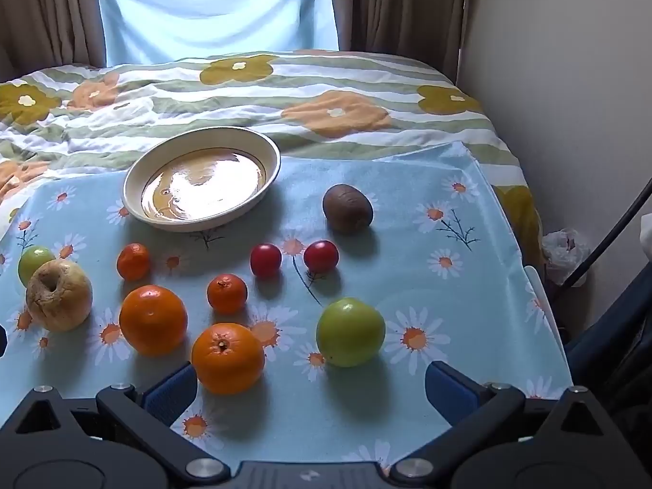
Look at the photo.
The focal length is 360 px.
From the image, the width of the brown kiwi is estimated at 4.8 centimeters.
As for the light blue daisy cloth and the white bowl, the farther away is the white bowl.
